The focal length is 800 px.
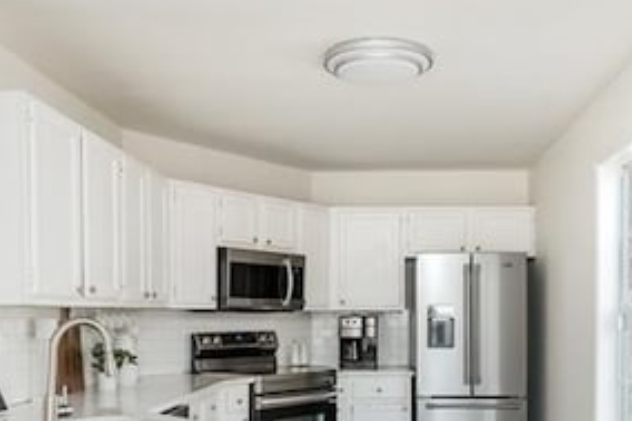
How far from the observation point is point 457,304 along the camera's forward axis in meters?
5.45

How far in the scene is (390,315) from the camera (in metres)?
6.15

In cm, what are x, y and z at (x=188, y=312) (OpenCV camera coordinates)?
(-86, 70, 541)

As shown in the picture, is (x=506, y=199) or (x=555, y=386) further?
(x=506, y=199)

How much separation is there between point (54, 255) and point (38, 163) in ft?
1.19

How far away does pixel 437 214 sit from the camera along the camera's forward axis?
5.98 metres

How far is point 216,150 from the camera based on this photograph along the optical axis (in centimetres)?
566

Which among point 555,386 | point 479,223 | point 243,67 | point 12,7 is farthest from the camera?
point 479,223

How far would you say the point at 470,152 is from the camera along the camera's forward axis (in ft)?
18.3

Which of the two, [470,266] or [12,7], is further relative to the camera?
[470,266]

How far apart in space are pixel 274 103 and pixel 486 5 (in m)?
1.64

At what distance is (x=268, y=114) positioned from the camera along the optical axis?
4.65m

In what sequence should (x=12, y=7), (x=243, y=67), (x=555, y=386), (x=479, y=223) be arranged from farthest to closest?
(x=479, y=223) → (x=555, y=386) → (x=243, y=67) → (x=12, y=7)

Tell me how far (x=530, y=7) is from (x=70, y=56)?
1.99 meters

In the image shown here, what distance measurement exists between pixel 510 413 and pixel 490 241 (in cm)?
131

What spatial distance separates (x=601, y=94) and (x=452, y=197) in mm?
2280

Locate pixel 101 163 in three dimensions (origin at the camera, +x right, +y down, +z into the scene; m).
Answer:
(-0.97, -0.20, 3.77)

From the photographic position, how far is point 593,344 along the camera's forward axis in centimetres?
411

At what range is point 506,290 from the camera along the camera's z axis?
5.42 meters

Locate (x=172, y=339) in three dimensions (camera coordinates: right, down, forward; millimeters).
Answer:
(-943, 859, 5273)

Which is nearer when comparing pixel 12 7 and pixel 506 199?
pixel 12 7

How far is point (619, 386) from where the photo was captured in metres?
3.93

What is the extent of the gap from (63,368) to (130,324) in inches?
32.1
